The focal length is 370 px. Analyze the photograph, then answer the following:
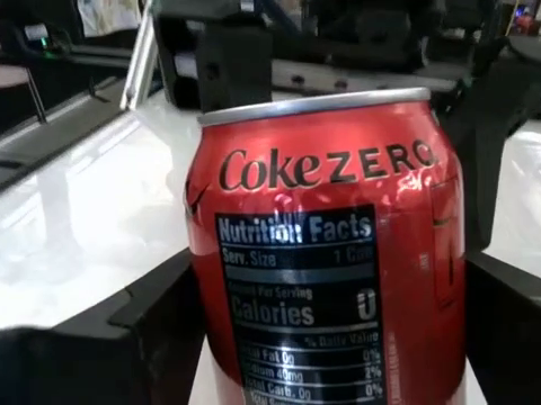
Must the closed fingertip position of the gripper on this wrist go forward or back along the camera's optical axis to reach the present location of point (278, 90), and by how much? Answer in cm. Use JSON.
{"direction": "forward", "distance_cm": 5.3}

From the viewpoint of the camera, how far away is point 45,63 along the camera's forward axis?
0.568 metres

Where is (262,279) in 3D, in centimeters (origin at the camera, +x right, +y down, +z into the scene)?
(-0.1, 1.5, 7.2)

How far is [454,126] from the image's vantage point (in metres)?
0.163

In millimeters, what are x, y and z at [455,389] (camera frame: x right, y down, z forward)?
(42, 42, 79)

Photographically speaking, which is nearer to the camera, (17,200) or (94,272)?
(94,272)

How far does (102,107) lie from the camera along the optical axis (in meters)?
2.748

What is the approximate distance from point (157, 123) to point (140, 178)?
0.119 m

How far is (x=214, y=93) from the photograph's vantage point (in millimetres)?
153

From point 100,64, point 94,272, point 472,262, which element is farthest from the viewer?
point 100,64

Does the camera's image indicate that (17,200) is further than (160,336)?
Yes

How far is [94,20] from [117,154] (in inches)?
123.71

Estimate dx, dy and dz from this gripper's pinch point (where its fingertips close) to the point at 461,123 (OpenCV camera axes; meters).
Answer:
(0.068, -0.055, 0.051)

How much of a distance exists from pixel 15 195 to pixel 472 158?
31.7 cm

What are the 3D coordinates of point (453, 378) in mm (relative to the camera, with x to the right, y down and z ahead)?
(41, 39, 78)

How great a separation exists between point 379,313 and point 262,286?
0.077ft

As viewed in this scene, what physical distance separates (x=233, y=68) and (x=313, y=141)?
0.293 feet

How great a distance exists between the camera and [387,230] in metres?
0.067

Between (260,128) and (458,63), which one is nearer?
(260,128)

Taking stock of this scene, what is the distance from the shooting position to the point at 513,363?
2.78 inches

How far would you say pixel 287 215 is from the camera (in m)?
0.068

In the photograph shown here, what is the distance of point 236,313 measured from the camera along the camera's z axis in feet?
0.252

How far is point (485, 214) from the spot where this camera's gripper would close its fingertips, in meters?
0.080

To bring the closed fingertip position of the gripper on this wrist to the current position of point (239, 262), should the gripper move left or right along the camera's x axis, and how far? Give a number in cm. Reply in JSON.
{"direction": "left", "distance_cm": 2.4}

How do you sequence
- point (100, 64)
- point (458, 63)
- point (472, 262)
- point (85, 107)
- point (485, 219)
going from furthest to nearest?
point (85, 107), point (100, 64), point (458, 63), point (485, 219), point (472, 262)

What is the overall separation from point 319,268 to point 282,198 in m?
0.015

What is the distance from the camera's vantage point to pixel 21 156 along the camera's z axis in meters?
2.168
